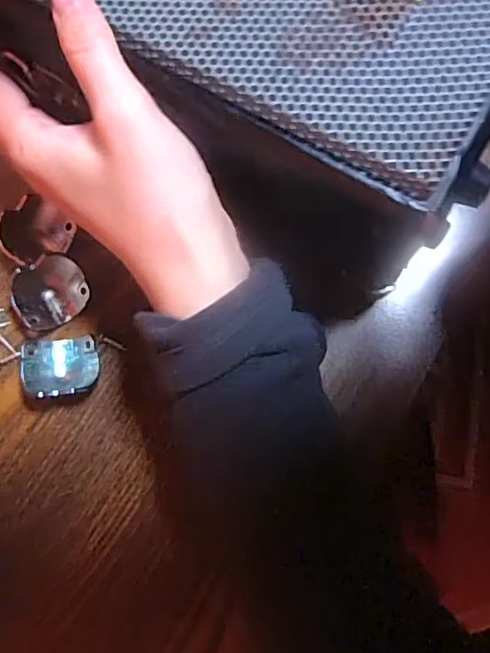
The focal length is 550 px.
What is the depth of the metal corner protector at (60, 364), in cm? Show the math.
Opposite edges: (19, 368), (101, 368)
Actual span: about 3.9 cm
Apparent span = 101 - 19 = 82 px
Distance = focal length * actual span / apparent span = 550 * 3.9 / 82 = 26.2 cm
